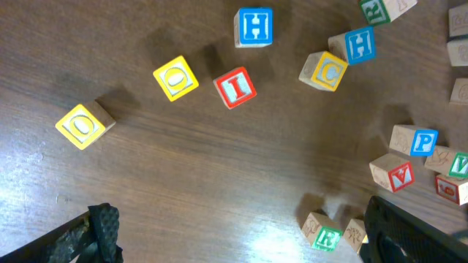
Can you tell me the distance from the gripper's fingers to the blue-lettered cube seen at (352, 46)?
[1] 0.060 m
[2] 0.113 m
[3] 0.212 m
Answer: 3
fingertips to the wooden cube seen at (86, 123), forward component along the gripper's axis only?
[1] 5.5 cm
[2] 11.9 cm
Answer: 2
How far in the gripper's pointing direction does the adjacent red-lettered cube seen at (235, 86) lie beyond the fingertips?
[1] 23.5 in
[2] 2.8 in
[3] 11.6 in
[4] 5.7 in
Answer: 4
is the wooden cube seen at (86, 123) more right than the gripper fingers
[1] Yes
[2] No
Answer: 2
